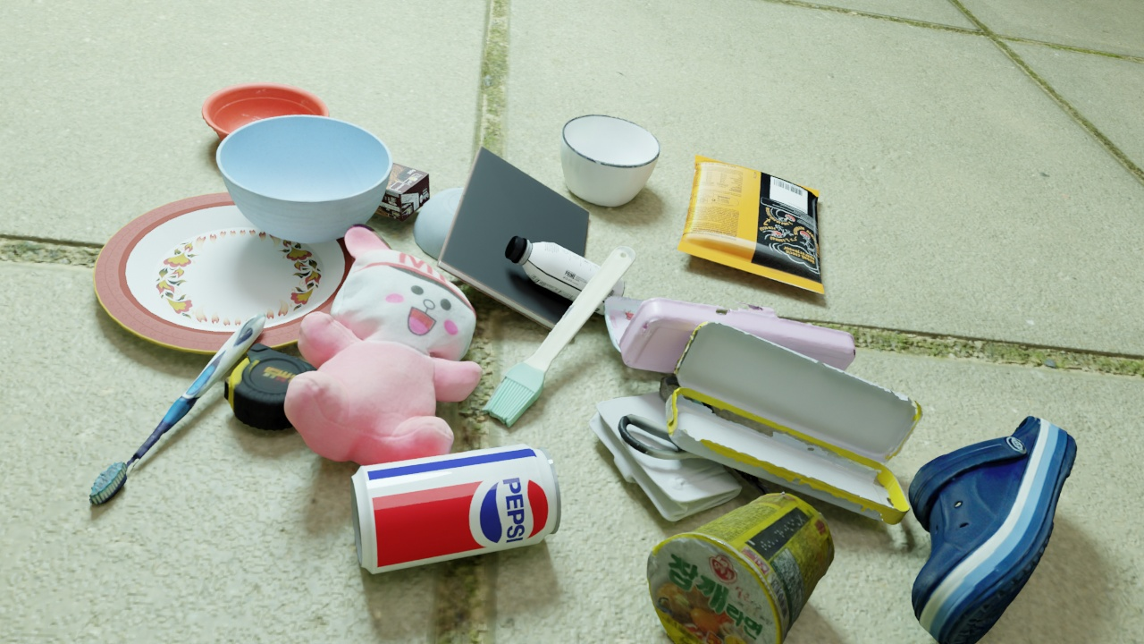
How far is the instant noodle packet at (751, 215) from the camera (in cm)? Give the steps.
Endpoints: (696, 156), (823, 293)
True size ~ 21.5 cm
Size in the image = sqrt((823 - 696)**2 + (293 - 156)**2) = 187 px
Focal length ~ 820 px
Distance = focal length * true size / size in the image = 820 * 21.5 / 187 = 94.3 cm
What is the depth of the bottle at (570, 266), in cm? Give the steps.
Endpoints: (509, 240), (620, 295)
True size ~ 11.6 cm
Size in the image = sqrt((620 - 509)**2 + (295 - 240)**2) = 124 px
Distance = focal length * true size / size in the image = 820 * 11.6 / 124 = 76.7 cm
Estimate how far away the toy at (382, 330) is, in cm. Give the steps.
Endpoints: (360, 225), (360, 464)
True size ~ 18.9 cm
Size in the image = 464 - 225 = 239 px
Distance = focal length * true size / size in the image = 820 * 18.9 / 239 = 64.8 cm
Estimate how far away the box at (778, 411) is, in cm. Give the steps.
Endpoints: (666, 408), (906, 497)
True size ~ 20.1 cm
Size in the image = sqrt((906 - 666)**2 + (497 - 408)**2) = 256 px
Distance = focal length * true size / size in the image = 820 * 20.1 / 256 = 64.4 cm
